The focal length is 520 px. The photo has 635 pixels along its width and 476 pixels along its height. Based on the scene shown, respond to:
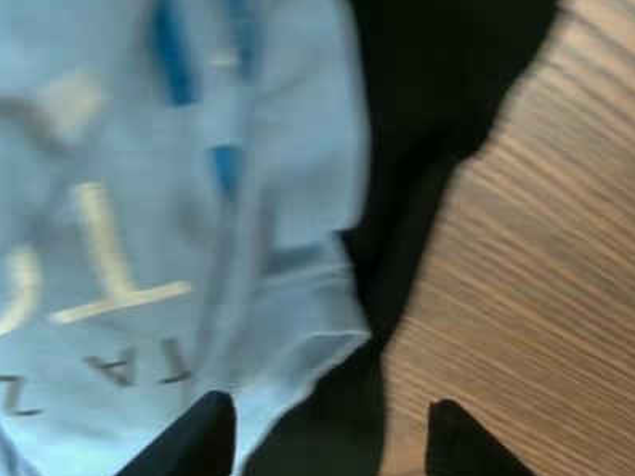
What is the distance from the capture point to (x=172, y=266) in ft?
0.421

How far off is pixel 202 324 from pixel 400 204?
0.202ft

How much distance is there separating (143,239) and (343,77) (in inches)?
2.37

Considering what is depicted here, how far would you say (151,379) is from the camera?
0.465 ft

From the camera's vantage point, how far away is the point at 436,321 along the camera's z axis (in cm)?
17.3

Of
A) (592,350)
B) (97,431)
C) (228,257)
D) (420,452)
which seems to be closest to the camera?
(228,257)

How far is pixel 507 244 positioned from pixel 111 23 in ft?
0.407

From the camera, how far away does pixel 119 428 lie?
153mm

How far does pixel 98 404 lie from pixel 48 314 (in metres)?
0.032

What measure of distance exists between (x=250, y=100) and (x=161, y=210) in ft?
0.109

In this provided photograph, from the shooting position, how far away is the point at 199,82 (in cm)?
11.5

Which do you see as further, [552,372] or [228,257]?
[552,372]

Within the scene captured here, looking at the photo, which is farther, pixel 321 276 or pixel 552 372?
pixel 552 372

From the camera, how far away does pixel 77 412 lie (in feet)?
0.482

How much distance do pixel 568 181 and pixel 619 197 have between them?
0.056ft

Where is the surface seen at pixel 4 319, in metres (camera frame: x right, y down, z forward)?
(-0.076, 0.020, 0.129)

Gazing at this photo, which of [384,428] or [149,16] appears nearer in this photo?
[149,16]

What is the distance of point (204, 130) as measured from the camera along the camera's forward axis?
0.388 feet

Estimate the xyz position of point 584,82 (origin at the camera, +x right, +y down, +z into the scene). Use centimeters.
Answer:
(7.4, -4.3, 14.2)

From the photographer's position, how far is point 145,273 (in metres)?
0.128

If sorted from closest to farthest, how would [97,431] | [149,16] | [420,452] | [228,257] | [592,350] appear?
1. [149,16]
2. [228,257]
3. [97,431]
4. [592,350]
5. [420,452]

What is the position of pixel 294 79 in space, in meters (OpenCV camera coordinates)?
(-0.005, -0.035, 0.116)

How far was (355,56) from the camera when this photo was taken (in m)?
0.117
